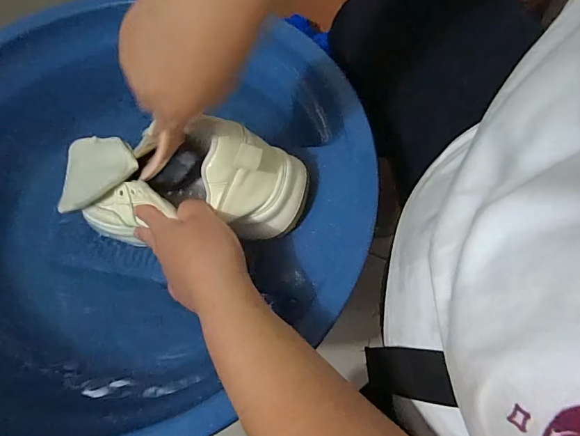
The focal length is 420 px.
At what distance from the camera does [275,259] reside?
0.370 meters

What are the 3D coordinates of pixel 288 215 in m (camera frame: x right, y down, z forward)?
(-0.001, -0.002, 0.362)

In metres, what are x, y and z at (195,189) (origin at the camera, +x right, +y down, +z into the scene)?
(-0.093, -0.028, 0.412)

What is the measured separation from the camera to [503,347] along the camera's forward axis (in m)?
0.166

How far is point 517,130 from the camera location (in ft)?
0.664

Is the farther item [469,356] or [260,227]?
[260,227]

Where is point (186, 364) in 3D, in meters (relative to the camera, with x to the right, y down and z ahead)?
(-0.096, 0.135, 0.386)

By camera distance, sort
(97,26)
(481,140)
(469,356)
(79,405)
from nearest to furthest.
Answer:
(469,356) → (481,140) → (79,405) → (97,26)

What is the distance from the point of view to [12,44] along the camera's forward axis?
0.474 meters

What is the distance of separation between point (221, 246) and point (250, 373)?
0.091 meters

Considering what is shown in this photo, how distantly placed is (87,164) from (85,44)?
18.0 cm

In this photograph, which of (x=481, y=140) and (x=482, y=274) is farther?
(x=481, y=140)

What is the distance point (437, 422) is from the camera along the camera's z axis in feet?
0.854

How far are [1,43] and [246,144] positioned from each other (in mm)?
347

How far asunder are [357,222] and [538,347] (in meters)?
0.216

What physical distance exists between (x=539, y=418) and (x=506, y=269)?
59 mm

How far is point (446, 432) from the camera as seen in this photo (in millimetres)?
254

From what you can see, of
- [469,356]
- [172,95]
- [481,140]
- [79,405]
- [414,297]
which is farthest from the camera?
[79,405]

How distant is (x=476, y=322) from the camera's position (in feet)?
0.611

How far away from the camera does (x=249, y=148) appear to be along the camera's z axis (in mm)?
330

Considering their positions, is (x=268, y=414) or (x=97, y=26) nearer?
(x=268, y=414)

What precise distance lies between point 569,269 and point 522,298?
2.0cm

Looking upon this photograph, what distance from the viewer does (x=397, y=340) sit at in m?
0.303
